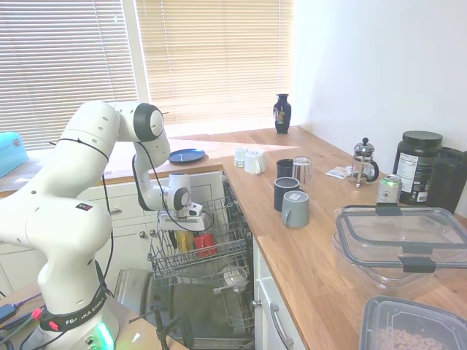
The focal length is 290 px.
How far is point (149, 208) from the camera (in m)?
1.081
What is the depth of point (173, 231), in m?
1.232
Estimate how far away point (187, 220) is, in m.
1.199
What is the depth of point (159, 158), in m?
0.914
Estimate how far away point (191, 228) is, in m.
1.204
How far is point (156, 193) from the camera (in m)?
1.060
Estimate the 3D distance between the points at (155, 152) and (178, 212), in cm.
35.1
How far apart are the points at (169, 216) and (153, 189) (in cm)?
18.0
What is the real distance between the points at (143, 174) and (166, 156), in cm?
13.2
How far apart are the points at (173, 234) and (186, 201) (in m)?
0.217
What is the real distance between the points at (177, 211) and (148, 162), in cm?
31.0
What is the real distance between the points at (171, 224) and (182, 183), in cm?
21.1
